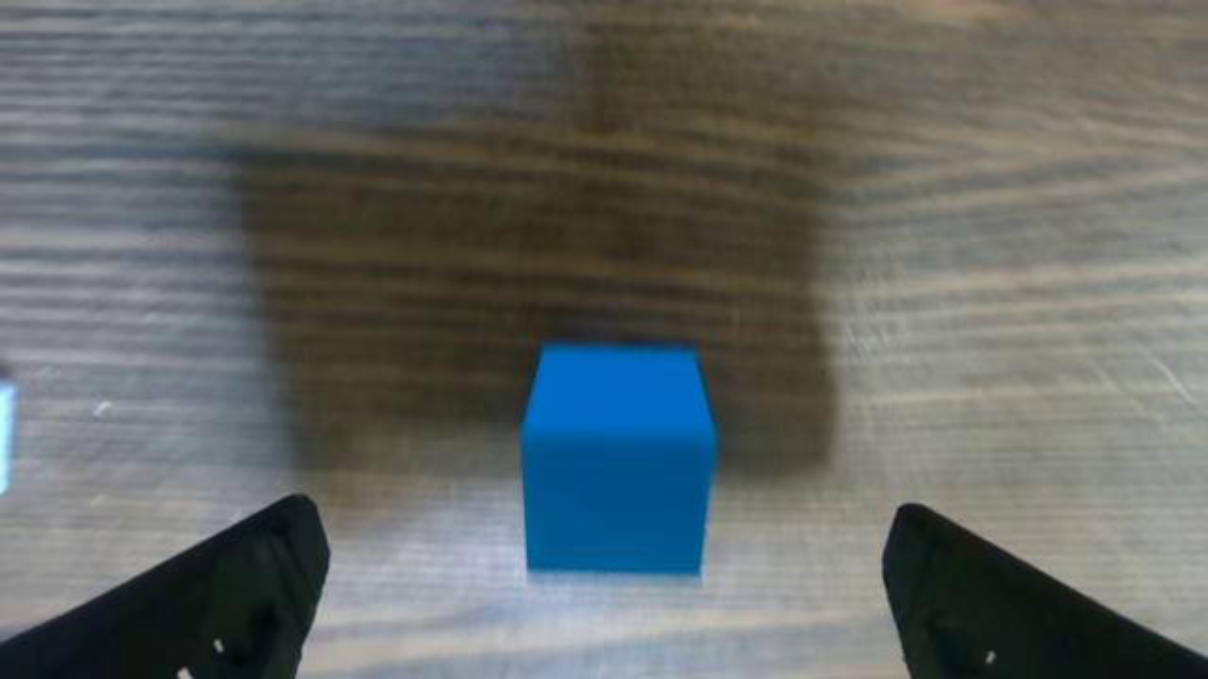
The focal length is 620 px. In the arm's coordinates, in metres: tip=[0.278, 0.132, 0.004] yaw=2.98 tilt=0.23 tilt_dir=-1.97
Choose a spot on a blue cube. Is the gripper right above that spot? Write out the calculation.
Blue cube: pixel (618, 453)
Where the gripper would land: (607, 528)
Gap right in the image ≈ 0.002 m
Gap up in the image ≈ 0.020 m
Image right, in the arm's axes = (cos(yaw), sin(yaw)) = (cos(2.98), sin(2.98)) = (-0.987, 0.161)
Image up, in the arm's axes = (-sin(yaw), cos(yaw)) = (-0.161, -0.987)
Move = gap right · image right + gap up · image up = 0.002 · (-0.987, 0.161) + 0.020 · (-0.161, -0.987) = (-0.005, -0.019) m
Goal = tip + move = (0.278, 0.132) + (-0.005, -0.019) = (0.273, 0.113) m
Distance to move = √((-0.005)² + (-0.019)²) = 0.01965 m
Lined up (within 0.02 m)? 0.01965 < 0.02, so yes
